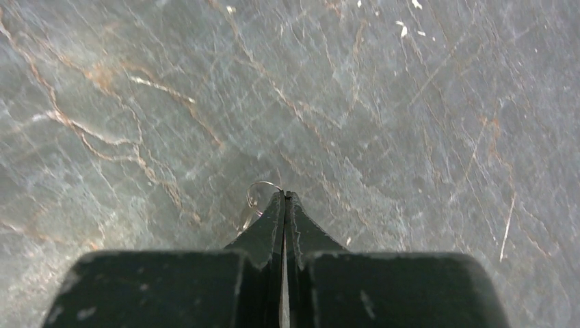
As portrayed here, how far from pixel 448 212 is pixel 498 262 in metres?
0.096

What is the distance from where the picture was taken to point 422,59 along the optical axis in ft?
0.737

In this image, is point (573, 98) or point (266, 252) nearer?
point (266, 252)

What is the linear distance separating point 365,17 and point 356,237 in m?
0.155

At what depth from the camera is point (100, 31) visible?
0.468 feet

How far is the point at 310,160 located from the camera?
0.195 m

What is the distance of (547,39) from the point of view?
285mm

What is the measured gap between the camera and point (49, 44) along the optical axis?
135 millimetres

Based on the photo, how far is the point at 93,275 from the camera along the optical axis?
0.105 ft

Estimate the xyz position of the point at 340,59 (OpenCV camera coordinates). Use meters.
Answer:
(0.034, -0.070, 0.197)

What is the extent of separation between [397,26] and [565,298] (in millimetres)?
381

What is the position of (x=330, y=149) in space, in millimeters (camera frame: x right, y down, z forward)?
(28, -10, 200)

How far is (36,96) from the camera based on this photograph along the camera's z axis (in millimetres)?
135

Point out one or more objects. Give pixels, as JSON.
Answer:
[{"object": "tiny silver-grey metal key", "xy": [249, 218]}]

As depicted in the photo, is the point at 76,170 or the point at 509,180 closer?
the point at 76,170

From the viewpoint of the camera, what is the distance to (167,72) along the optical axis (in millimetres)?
156

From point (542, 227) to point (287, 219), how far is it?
34.5 centimetres
